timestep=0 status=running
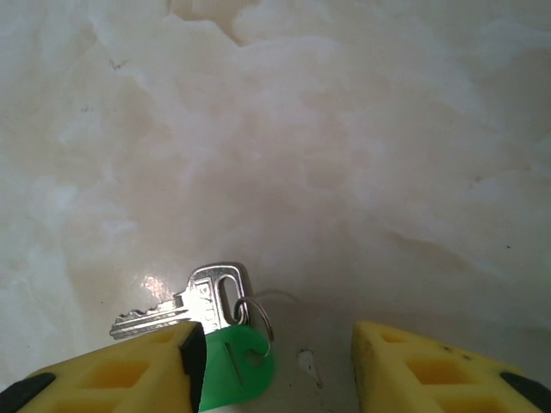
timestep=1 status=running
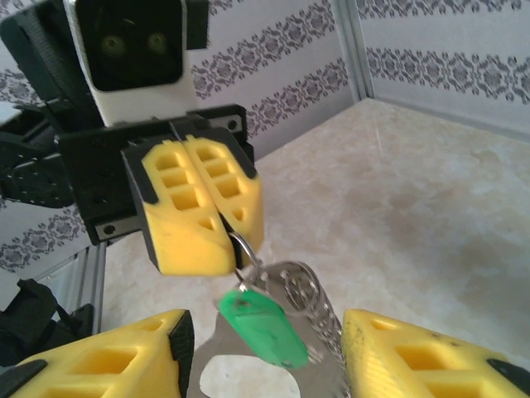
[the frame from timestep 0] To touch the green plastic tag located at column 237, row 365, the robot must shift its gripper 1.2 cm left, 1.4 cm down and 0.3 cm forward.
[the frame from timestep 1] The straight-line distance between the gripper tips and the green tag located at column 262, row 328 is 2.6 cm.
